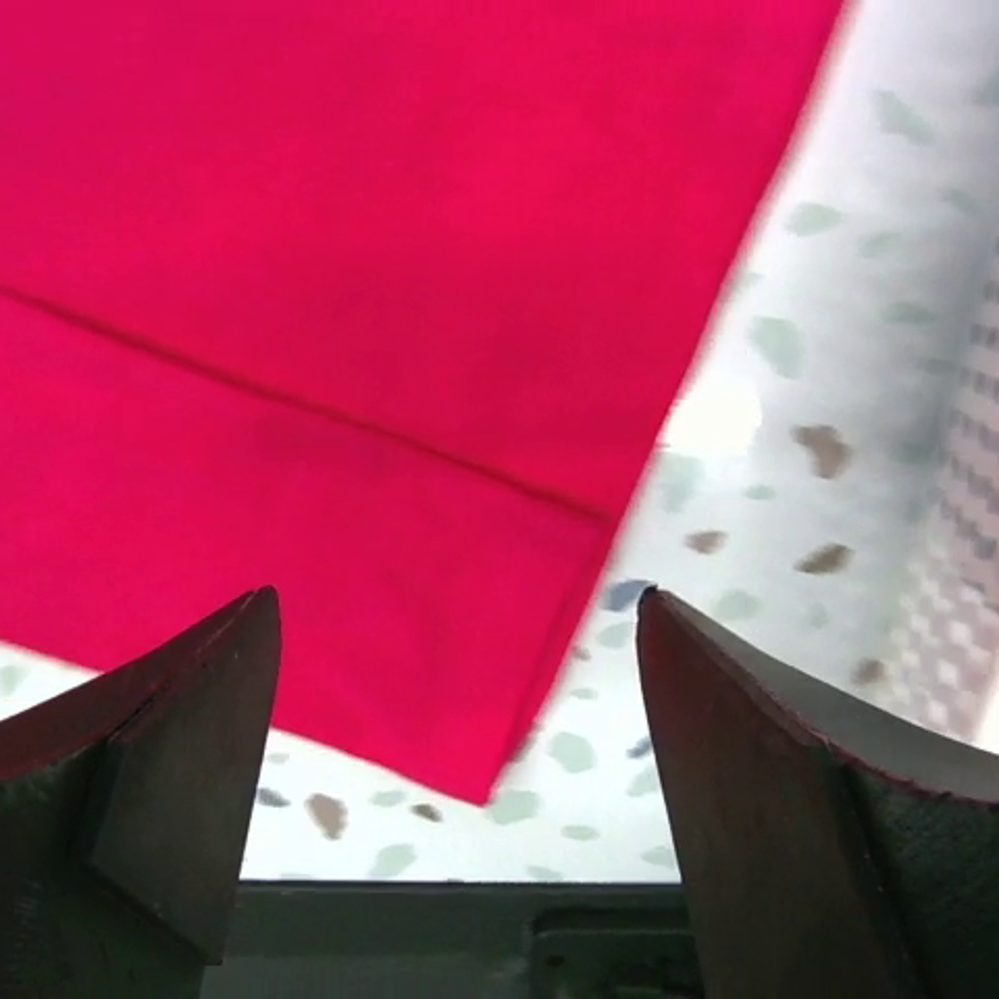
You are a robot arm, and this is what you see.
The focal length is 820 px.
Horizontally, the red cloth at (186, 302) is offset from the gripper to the left.
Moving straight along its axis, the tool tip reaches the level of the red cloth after 4.3 inches.
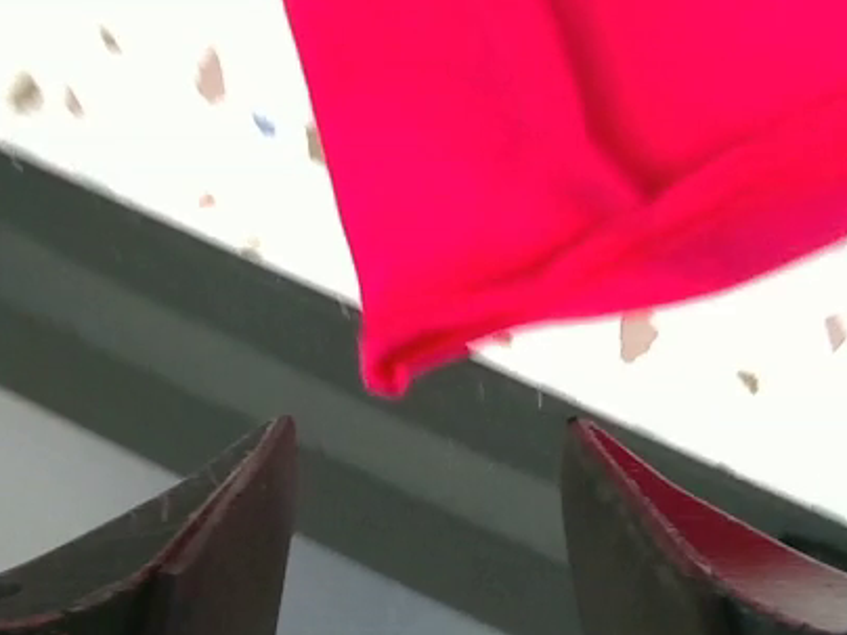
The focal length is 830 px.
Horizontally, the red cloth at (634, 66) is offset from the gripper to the right.
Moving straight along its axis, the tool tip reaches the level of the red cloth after 4.1 inches.
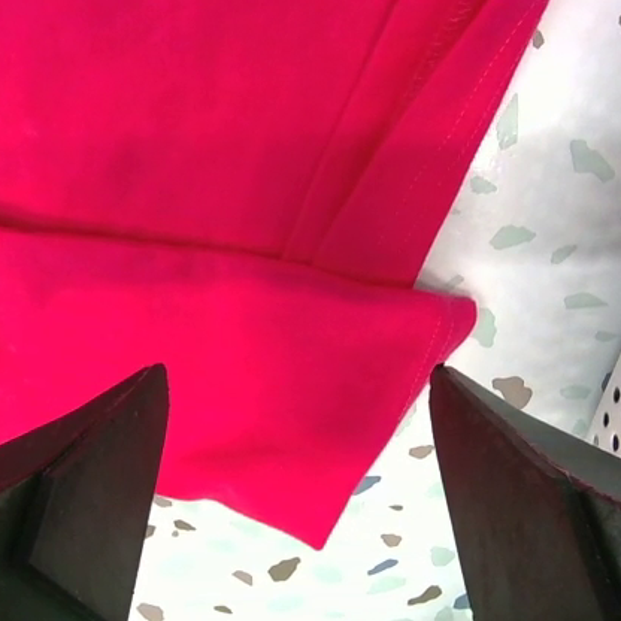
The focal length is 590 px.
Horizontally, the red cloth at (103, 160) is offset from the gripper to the left.
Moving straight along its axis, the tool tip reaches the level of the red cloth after 2.3 inches.
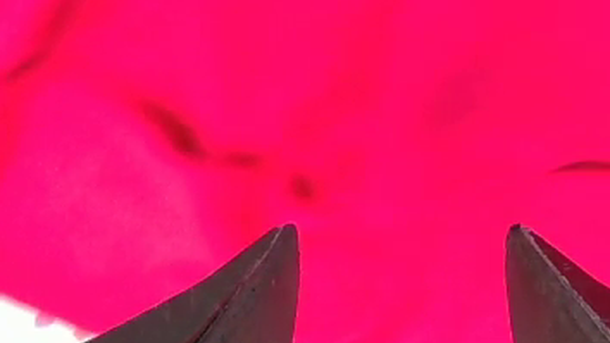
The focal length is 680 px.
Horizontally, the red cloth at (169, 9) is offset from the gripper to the left.
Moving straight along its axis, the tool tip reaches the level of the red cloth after 3.5 inches.
